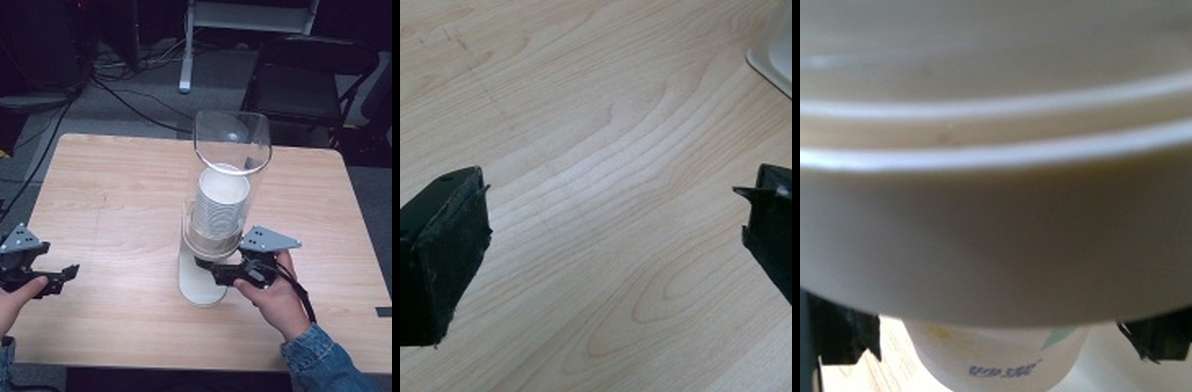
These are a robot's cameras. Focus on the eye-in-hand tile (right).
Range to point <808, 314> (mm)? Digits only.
63

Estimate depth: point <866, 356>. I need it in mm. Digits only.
203

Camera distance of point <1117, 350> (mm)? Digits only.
202

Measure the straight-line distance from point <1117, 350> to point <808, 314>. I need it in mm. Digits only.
183

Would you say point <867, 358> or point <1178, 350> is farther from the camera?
point <867, 358>

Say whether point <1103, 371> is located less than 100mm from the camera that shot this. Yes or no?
no

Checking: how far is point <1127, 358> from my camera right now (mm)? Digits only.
199

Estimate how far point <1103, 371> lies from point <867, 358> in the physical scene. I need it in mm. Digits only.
132

